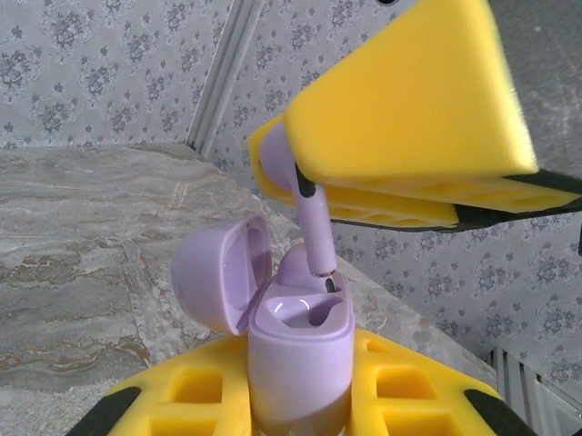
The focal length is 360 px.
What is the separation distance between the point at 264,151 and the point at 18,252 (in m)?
0.385

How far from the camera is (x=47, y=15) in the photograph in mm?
459

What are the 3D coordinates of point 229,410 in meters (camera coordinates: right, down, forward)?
(-0.011, 0.032, 0.059)

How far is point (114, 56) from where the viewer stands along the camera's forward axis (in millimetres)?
561

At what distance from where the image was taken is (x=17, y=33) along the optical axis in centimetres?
44.4

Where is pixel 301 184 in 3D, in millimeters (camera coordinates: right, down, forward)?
(1, -6, 67)

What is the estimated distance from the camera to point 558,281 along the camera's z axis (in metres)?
0.559

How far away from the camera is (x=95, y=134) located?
0.610 m

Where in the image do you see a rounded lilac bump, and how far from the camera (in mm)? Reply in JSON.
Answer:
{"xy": [293, 265], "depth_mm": 84}

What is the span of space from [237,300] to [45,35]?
572mm

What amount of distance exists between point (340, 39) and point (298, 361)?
68.5 centimetres

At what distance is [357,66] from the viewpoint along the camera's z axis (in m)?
0.060

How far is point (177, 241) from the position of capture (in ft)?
1.553

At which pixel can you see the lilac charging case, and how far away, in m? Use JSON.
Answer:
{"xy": [300, 363], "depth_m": 0.061}

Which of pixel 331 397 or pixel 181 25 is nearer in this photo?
pixel 331 397

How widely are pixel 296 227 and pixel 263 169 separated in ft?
1.916

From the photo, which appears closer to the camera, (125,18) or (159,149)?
(125,18)

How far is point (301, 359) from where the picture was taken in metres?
0.061

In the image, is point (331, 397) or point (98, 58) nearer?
point (331, 397)
